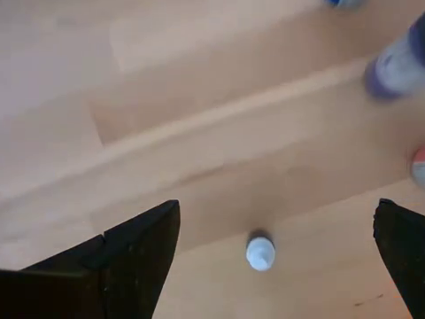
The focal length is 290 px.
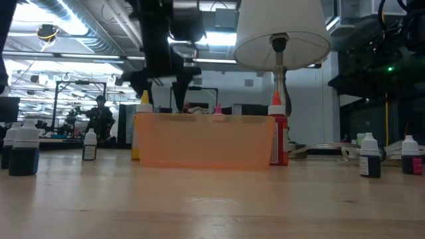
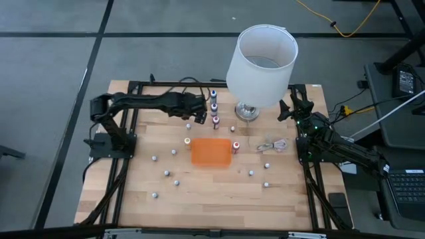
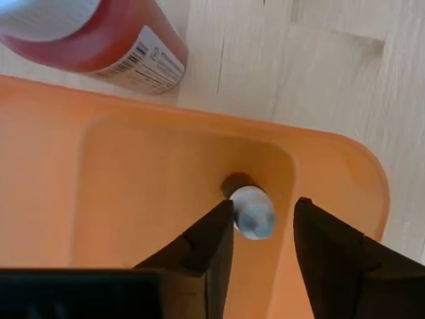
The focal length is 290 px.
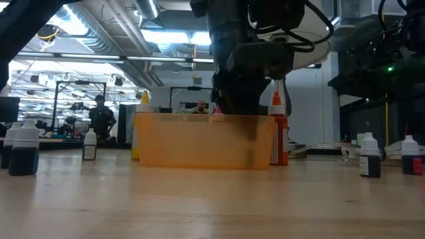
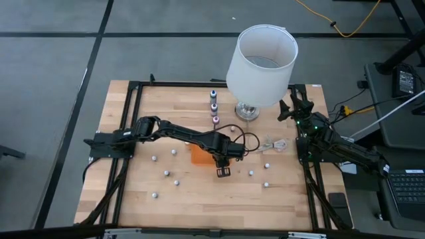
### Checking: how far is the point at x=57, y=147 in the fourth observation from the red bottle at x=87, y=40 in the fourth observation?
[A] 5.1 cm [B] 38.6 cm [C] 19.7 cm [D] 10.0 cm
[D] 10.0 cm

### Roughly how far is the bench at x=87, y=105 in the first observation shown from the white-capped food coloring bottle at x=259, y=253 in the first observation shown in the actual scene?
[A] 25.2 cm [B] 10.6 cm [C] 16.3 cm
[C] 16.3 cm

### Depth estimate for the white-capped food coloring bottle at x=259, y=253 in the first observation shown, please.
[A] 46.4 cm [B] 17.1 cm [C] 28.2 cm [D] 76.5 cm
[B] 17.1 cm

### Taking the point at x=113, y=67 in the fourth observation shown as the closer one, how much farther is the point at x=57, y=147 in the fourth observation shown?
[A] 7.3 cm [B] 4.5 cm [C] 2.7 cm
[A] 7.3 cm

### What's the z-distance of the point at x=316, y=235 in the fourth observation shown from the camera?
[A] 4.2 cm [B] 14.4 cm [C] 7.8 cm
[C] 7.8 cm

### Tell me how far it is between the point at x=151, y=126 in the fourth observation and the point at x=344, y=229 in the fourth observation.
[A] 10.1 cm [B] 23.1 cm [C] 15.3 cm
[A] 10.1 cm

